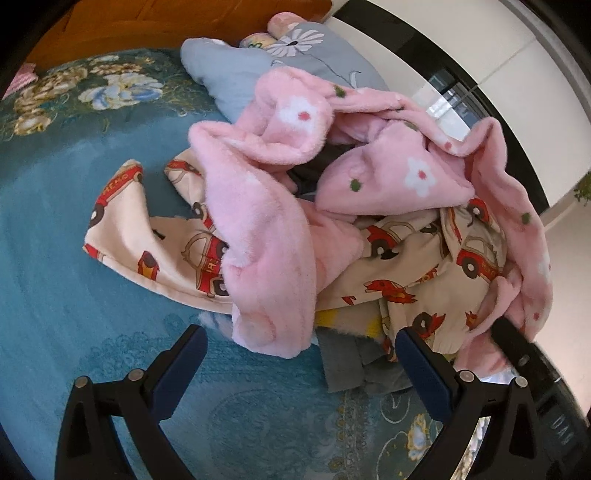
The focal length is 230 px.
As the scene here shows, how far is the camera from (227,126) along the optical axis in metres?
0.188

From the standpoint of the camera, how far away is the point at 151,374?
0.204 feet

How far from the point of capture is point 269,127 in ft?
0.673

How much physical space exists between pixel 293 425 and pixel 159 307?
184 millimetres

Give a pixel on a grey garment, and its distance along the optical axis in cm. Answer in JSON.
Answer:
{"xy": [347, 362], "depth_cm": 25.3}

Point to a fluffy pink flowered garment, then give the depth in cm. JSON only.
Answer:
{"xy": [266, 236], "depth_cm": 18.3}

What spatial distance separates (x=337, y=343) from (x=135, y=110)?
0.529 metres

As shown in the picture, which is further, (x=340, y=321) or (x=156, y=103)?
(x=156, y=103)

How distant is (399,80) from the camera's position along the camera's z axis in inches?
41.47

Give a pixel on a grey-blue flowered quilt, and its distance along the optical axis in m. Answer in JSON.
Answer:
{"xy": [236, 74], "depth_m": 0.376}

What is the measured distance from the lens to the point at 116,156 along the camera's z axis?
22.4 cm

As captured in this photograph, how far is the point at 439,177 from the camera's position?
0.701 feet

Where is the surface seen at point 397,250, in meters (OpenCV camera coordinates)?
(0.115, -0.009, 0.245)

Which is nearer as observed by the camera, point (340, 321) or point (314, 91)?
point (314, 91)

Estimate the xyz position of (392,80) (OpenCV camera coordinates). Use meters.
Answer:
(0.631, -1.185, 1.075)

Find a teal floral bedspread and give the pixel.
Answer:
(74, 207)

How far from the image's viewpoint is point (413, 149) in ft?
0.695

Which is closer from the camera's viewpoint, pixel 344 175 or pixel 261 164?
pixel 261 164

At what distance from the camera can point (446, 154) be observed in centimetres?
21.9

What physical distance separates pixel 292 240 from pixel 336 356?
0.158 metres

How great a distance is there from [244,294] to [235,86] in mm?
472
